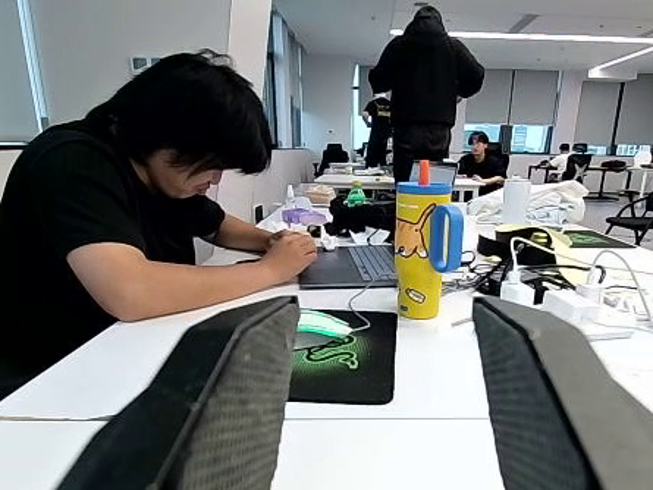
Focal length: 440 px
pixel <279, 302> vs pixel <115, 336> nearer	pixel <279, 302>
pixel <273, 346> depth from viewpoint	3.4 in
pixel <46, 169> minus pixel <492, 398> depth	27.3 in
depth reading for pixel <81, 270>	27.9 in
